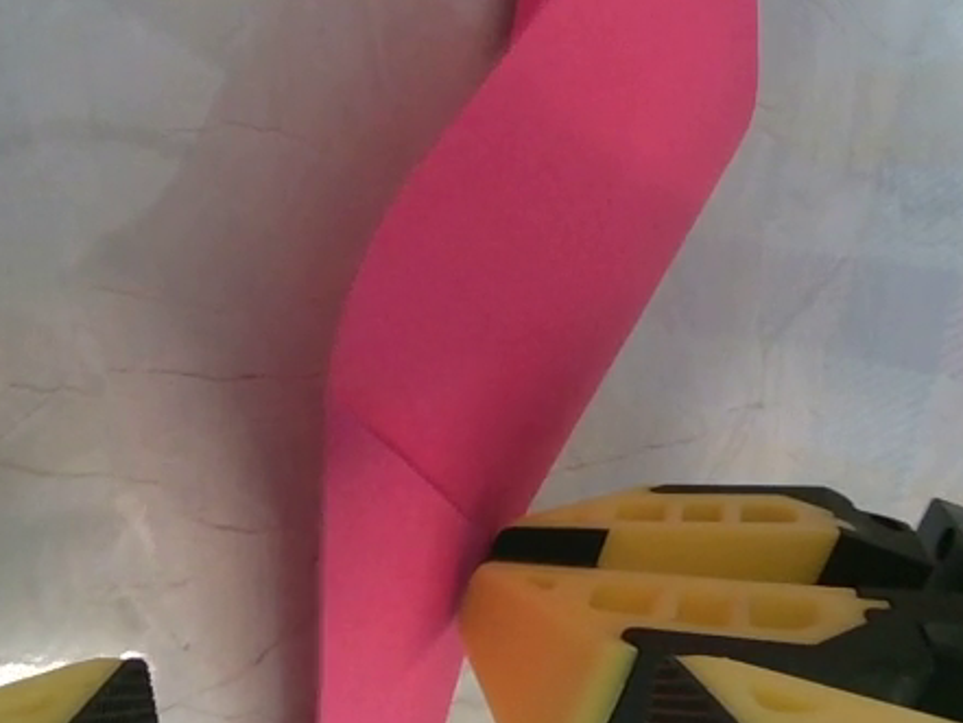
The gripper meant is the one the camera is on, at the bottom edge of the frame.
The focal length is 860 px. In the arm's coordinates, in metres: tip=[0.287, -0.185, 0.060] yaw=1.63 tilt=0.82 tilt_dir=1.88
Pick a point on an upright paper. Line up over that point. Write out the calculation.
Upright paper: pixel (538, 309)
Spot straight below the gripper: (177, 567)
Error right in the image ~ 0.067 m
Error up in the image ~ 0.029 m
Image right, in the arm's axes = (cos(yaw), sin(yaw)) = (cos(1.63), sin(1.63)) = (-0.059, 0.998)
Image up, in the arm's axes = (-sin(yaw), cos(yaw)) = (-0.998, -0.059)
Move = error right * image right + error up * image up = 0.067 * (-0.059, 0.998) + 0.029 * (-0.998, -0.059) = (-0.033, 0.065) m
New position = tip + move = (0.287, -0.185) + (-0.033, 0.065) = (0.254, -0.120) m
Distance to move = sqrt((-0.033)**2 + 0.065**2) = 0.073 m
Already lined up (within 0.02 m)? 0.073 >= 0.02, so no
